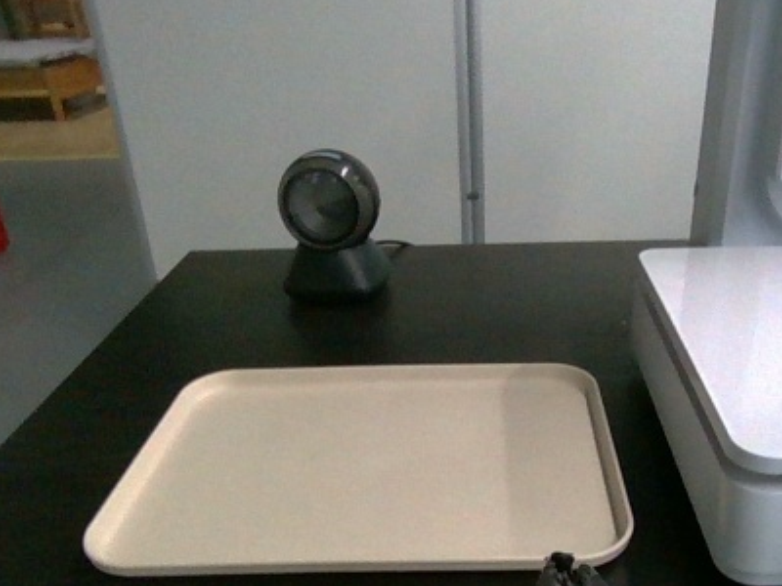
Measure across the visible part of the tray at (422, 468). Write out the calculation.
Physical size ≈ 30.5 cm
Opposite edges: (124, 473), (617, 465)
Apparent size = √((617 − 124)² + (473 − 465)²) = 493 px
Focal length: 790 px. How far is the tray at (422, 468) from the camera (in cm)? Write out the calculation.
Distance from the camera = focal length × physical size / apparent size = 790 × 30.5 / 493 = 48.9 cm
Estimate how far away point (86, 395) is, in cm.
59.9
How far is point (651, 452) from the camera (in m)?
0.511
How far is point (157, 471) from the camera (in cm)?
50.4
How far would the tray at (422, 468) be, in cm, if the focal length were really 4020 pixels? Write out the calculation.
Distance from the camera = focal length × physical size / apparent size = 4020 × 30.5 / 493 = 248.7 cm
